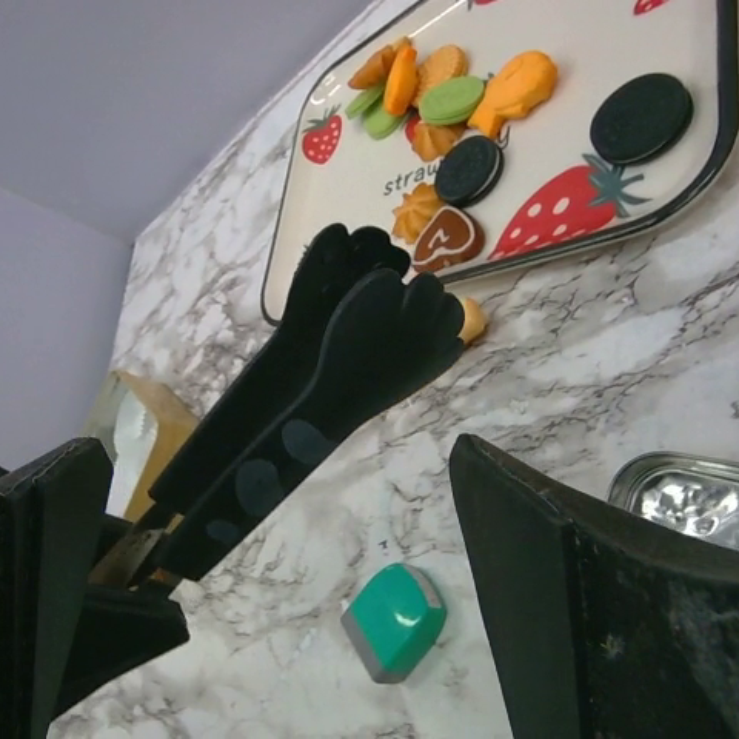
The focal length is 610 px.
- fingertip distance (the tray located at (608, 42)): 33.3 cm
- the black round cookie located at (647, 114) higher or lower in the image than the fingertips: higher
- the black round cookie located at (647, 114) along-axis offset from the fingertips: 20.3 cm
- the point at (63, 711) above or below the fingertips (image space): below
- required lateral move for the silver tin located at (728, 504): right
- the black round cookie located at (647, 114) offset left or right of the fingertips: right 17.8 cm
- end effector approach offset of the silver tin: 2.7 cm
